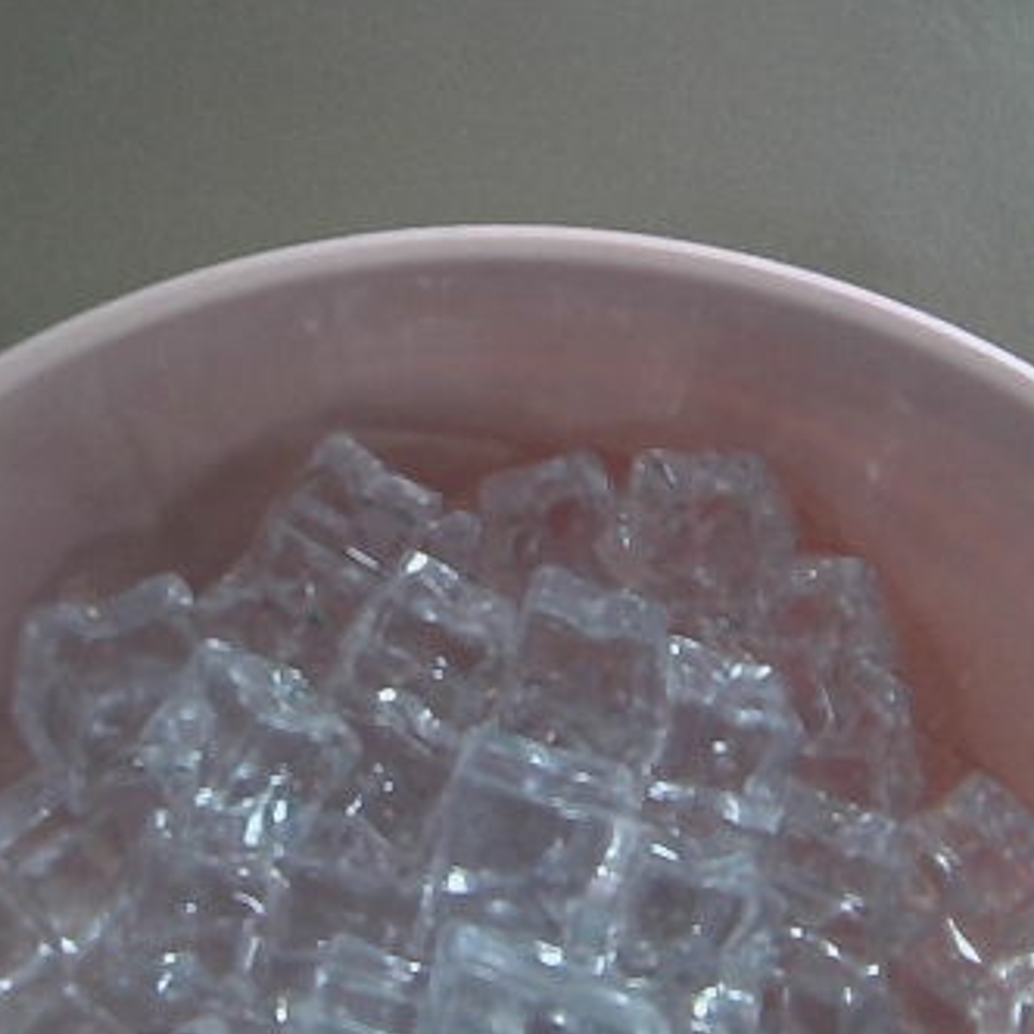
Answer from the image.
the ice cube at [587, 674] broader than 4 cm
No.
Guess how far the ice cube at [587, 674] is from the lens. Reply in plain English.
From where the picture was taken, the ice cube at [587, 674] is about 19.1 cm away.
